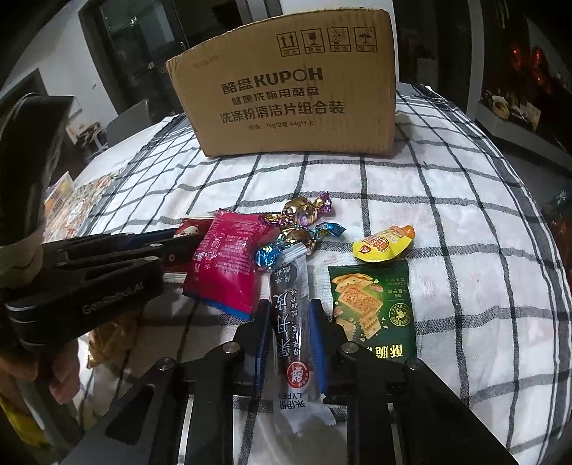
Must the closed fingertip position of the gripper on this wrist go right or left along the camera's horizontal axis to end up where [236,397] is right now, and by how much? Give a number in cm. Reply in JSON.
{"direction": "left", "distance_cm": 3.2}

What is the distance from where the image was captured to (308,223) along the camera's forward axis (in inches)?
6.28

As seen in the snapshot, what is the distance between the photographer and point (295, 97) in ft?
0.561

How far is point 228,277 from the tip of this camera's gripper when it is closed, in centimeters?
4.3

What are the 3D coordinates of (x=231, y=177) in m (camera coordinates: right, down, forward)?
(-0.065, -0.077, 0.231)

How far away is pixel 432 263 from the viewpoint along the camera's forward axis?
128 mm

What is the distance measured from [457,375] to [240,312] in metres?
0.141

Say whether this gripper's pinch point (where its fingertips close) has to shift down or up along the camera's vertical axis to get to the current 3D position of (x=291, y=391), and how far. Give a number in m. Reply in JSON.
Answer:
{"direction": "down", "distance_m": 0.033}

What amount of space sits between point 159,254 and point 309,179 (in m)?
0.147

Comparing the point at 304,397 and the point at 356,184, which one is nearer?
the point at 304,397

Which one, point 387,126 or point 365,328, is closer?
point 365,328

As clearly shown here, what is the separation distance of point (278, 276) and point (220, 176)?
0.163 meters

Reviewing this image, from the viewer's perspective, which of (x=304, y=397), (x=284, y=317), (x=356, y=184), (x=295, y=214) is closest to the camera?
(x=304, y=397)

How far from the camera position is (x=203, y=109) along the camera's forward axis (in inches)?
7.94

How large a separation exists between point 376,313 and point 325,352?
4.7cm

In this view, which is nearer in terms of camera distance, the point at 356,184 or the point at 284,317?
the point at 284,317

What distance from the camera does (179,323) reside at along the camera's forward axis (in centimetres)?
13.8

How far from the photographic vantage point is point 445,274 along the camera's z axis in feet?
0.394

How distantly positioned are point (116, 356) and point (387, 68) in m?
0.317

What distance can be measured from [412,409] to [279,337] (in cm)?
7.5

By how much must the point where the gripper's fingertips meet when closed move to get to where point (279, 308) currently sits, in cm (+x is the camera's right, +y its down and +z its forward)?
(-0.6, -0.3, -1.2)

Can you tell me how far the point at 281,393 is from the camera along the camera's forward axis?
3.55 inches

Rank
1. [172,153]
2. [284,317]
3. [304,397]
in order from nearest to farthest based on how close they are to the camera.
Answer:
[304,397] → [284,317] → [172,153]

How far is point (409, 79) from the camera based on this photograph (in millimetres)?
2070

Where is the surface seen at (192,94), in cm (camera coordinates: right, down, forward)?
(-10.9, -17.0, 18.5)

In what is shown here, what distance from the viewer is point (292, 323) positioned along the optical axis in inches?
4.31

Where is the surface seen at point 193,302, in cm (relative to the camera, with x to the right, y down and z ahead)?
(-7.0, 4.0, 14.7)
